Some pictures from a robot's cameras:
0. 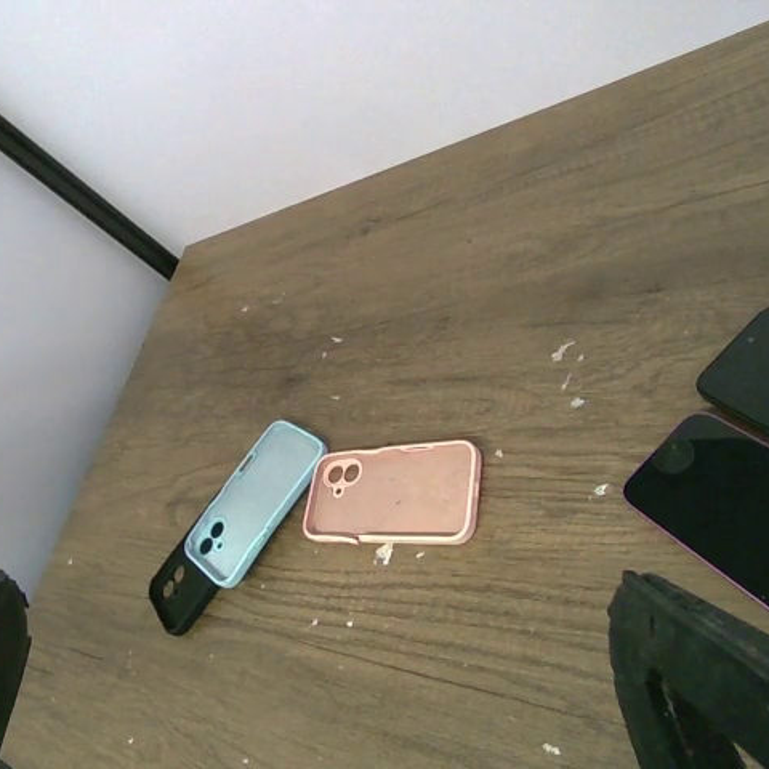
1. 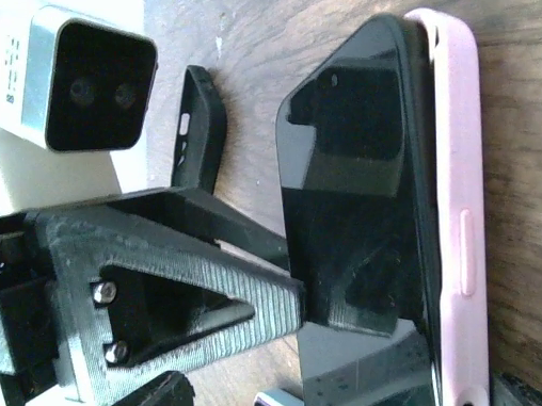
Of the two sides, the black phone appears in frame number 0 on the right.
